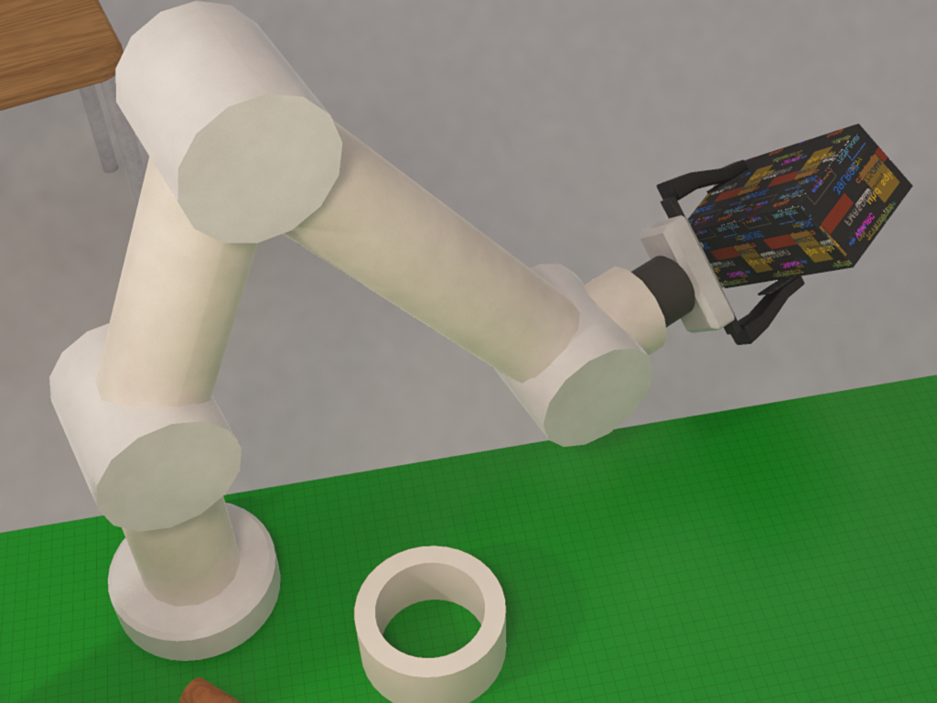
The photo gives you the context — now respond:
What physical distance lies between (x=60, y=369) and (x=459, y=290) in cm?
25.6

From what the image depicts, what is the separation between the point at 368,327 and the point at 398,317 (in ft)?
0.17

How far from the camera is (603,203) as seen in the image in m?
2.18

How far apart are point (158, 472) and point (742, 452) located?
47.9cm

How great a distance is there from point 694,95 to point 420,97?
0.51m

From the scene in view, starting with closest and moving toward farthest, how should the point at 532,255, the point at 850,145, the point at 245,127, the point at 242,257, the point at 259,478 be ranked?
the point at 245,127
the point at 242,257
the point at 850,145
the point at 259,478
the point at 532,255

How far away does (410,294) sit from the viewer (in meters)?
0.79

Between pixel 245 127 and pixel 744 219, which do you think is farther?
pixel 744 219

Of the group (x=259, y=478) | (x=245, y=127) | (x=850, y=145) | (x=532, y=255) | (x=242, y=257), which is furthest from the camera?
(x=532, y=255)

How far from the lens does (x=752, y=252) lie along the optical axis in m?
1.01

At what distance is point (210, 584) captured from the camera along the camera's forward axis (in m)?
0.90

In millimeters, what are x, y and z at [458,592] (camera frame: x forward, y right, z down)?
(929, -7, 174)

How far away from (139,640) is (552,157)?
1.51 m

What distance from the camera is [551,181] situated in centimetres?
222.2

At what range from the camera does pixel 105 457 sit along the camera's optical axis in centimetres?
75.4

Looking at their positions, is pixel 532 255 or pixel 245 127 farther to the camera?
pixel 532 255

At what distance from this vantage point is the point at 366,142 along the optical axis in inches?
91.09

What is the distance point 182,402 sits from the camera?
0.77m

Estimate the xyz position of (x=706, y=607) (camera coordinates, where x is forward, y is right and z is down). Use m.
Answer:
(0.933, 0.173, 0.186)

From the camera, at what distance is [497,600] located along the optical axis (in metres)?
0.89

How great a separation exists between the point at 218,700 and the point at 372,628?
11.4 cm

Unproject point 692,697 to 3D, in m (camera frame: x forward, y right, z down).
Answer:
(0.885, 0.154, 0.238)
